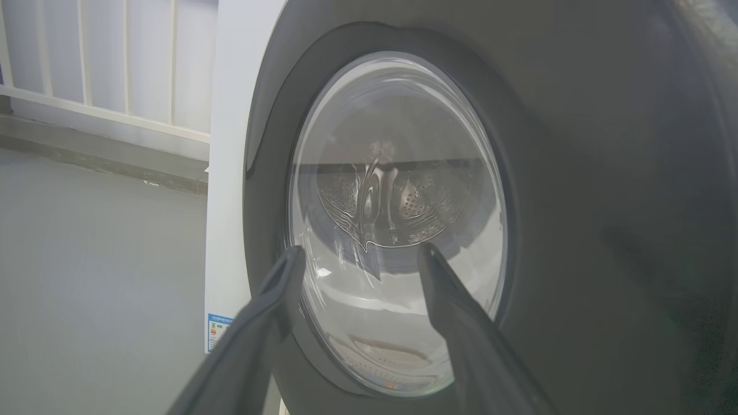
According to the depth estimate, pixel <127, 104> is one thousand two hundred two millimetres from the camera.
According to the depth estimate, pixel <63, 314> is five hundred eighty-two millimetres from the camera.
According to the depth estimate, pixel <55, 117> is one thousand two hundred sixty millimetres from the camera.
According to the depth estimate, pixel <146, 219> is nine hundred eighty-seven millimetres from the camera.
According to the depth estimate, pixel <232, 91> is three hundred seventy-eight millimetres from the camera.
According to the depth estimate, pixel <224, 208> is four hundred forty-three millimetres from the camera.
